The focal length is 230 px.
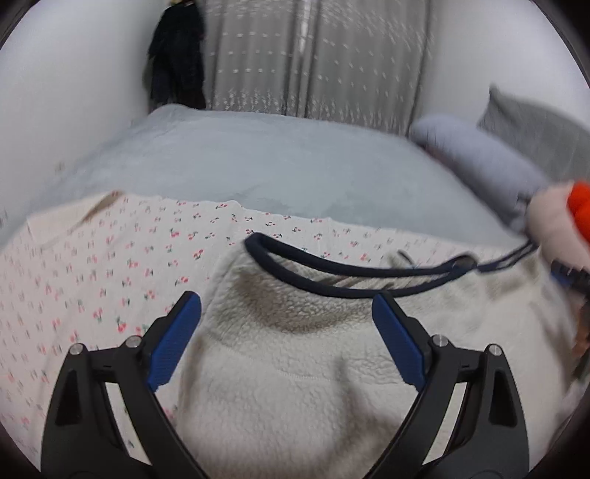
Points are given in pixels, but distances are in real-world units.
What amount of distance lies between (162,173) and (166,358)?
47.1 centimetres

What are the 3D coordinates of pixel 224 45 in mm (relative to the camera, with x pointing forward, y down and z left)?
(1350, -1570, 522)

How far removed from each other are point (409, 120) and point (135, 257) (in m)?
2.385

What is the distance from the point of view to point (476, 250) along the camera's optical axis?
363mm

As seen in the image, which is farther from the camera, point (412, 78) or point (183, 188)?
point (412, 78)

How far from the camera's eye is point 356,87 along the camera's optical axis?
163.4cm

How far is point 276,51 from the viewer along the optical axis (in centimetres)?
141.9

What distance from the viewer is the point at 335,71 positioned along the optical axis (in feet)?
5.083

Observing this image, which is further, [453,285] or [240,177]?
[240,177]

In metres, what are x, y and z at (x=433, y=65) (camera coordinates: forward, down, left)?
(1.396, -1.658, -1.445)

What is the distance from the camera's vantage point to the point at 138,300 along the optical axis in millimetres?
200

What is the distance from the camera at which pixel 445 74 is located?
4.256 feet

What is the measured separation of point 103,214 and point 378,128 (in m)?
2.195

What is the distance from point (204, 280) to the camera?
237 mm

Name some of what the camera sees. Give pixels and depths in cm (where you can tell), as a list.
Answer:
- hanging dark garment [177, 55]: 114.9 cm
- pink pillow [553, 221]
- cream fleece garment [295, 369]
- folded lavender blanket [479, 155]
- grey-blue bed cover [277, 166]: 51.6 cm
- cherry-print cloth [111, 265]: 22.4 cm

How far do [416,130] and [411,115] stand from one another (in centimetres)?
114.8

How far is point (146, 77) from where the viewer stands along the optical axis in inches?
50.81

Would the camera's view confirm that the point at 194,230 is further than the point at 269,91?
No
